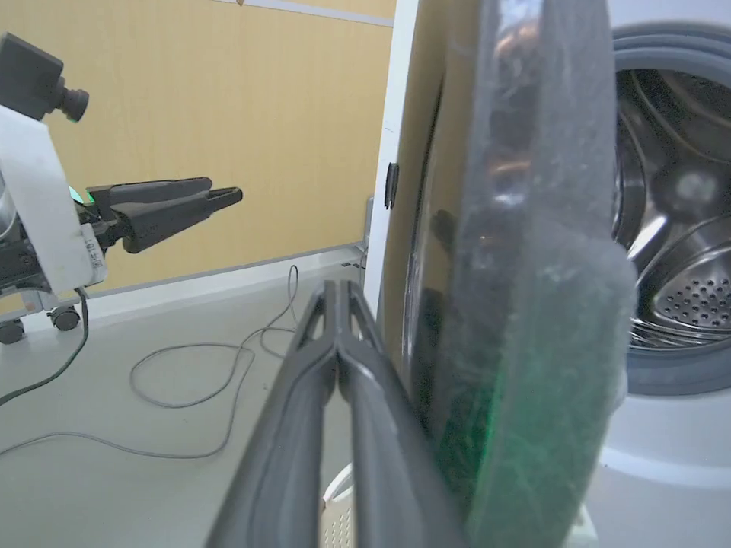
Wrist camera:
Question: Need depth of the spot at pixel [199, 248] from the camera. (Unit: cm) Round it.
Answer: Close to 104 centimetres.

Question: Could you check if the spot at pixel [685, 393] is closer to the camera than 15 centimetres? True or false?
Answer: false

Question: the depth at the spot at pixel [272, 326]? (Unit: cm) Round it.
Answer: The depth is 98 centimetres.

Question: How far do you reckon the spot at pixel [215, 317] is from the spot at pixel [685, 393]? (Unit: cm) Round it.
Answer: roughly 95 centimetres

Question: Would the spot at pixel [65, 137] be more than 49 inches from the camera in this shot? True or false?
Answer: false

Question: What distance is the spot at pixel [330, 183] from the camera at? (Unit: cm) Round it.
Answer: Depth: 123 centimetres.

